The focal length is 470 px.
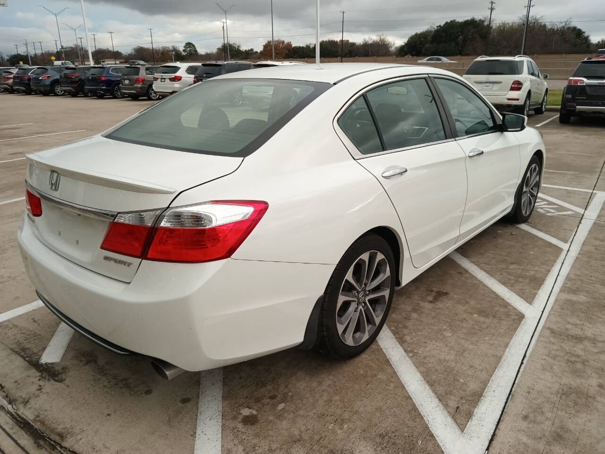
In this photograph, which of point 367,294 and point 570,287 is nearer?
point 367,294

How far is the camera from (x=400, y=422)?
7.49ft

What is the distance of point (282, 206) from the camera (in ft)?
6.81

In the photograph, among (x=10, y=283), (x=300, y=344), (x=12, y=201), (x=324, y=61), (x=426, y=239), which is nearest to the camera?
(x=300, y=344)

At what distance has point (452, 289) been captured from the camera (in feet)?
11.9

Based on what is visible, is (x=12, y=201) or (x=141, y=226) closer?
(x=141, y=226)

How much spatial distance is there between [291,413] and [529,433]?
44.3 inches

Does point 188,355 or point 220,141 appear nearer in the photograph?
point 188,355

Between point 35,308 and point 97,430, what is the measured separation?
1.52m

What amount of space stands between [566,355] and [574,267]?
1.50 metres

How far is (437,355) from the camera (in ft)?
9.18

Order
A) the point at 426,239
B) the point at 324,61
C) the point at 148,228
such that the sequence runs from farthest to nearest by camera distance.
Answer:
the point at 324,61 → the point at 426,239 → the point at 148,228

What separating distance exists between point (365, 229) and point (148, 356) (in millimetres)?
1220

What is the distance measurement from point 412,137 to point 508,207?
6.39 feet

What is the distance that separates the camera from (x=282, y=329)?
2.18 meters

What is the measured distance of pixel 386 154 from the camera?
276 cm

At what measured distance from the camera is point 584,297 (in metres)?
3.46

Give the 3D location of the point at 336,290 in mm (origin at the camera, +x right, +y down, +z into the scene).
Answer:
(174, 324, 2396)

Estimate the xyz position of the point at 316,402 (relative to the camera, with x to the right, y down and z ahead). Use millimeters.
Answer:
(74, 903, 2428)

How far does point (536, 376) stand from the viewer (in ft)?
8.50

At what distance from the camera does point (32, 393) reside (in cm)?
247

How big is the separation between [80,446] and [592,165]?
335 inches

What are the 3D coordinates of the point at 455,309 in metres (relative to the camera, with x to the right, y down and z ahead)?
(1.08, 0.58, 3.34)
